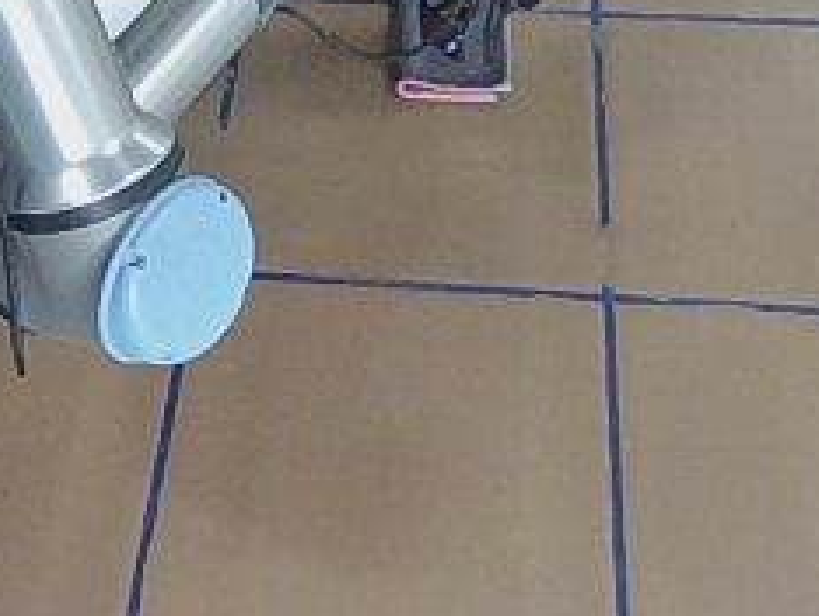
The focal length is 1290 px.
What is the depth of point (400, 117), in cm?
136.9
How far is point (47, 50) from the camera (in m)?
0.72
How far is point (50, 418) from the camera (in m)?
1.16
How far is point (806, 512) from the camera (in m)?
1.11
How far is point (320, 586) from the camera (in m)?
1.06
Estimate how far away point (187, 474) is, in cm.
112.6
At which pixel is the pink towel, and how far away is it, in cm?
(414, 89), 139.0 cm
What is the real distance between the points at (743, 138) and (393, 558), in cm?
60.2
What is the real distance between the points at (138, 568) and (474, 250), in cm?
44.6
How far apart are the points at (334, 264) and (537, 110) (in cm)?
29.9
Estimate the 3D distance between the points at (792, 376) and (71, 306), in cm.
70.2
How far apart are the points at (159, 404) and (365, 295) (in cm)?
22.1
